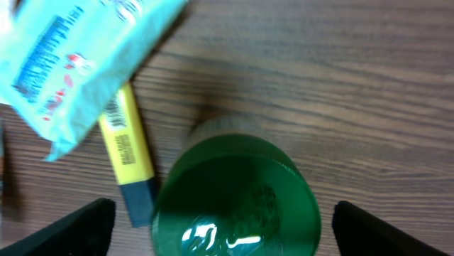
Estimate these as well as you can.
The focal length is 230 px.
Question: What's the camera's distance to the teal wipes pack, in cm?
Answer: 12.1 centimeters

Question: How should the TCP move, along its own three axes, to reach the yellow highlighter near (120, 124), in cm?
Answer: left 6.7 centimeters; up 1.2 centimeters; forward 6.2 centimeters

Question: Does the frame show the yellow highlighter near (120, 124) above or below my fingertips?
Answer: above

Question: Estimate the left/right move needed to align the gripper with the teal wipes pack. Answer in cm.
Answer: left 7.8 centimeters

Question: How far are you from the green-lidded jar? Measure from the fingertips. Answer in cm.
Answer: 2.0 centimeters

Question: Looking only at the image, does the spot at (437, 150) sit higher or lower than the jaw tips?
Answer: higher

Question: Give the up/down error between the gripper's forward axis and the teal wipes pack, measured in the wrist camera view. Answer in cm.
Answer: up 6.1 centimeters

